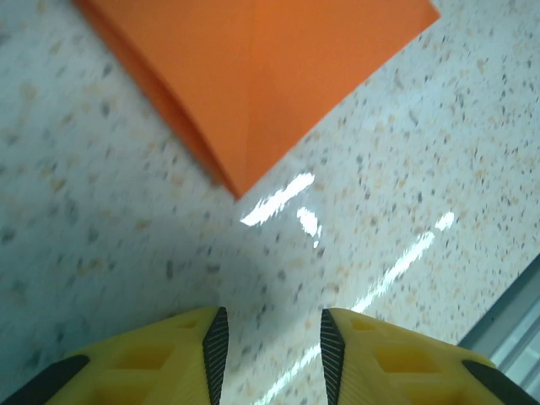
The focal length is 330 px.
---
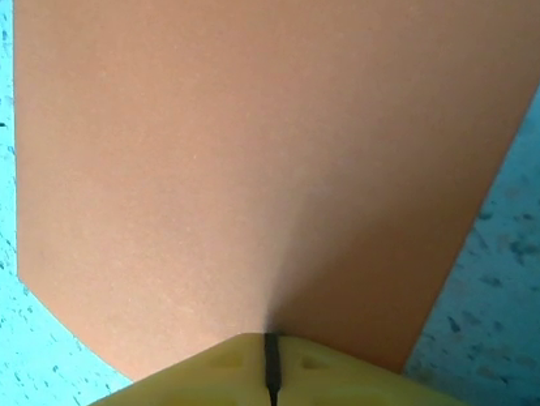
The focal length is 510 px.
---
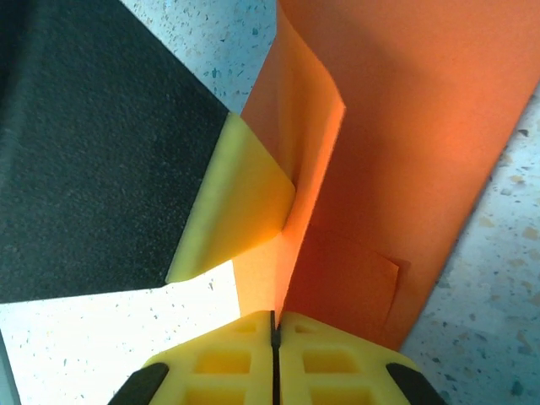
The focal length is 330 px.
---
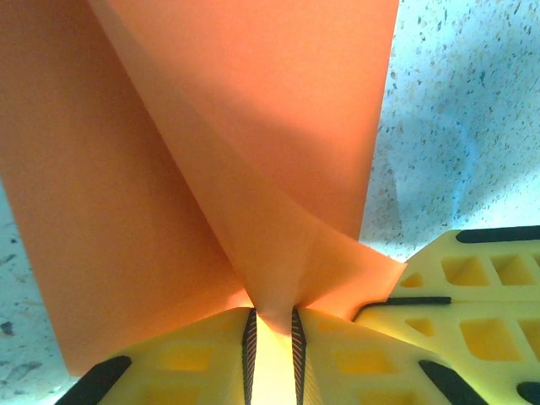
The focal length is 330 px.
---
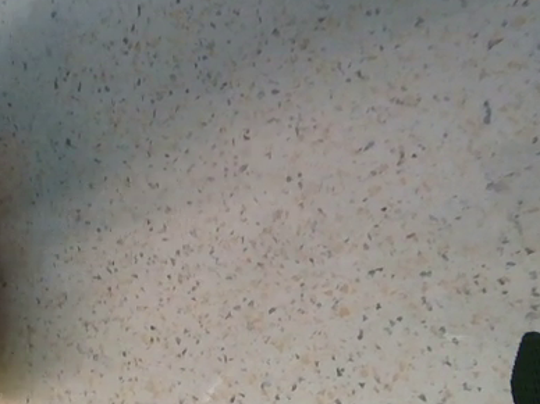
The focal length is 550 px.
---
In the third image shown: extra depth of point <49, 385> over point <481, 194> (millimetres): 126
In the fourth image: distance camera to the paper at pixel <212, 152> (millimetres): 76
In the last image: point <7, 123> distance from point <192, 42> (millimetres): 122
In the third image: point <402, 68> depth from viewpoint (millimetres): 99
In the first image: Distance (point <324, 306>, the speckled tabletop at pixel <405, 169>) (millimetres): 57
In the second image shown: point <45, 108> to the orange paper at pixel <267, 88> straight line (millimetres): 61
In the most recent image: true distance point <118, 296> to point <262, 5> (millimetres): 148
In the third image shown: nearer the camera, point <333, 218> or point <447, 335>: point <447, 335>
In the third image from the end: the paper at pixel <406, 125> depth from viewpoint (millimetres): 95
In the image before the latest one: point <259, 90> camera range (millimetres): 79
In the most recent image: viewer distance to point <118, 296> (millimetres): 256
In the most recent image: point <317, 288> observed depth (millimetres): 216
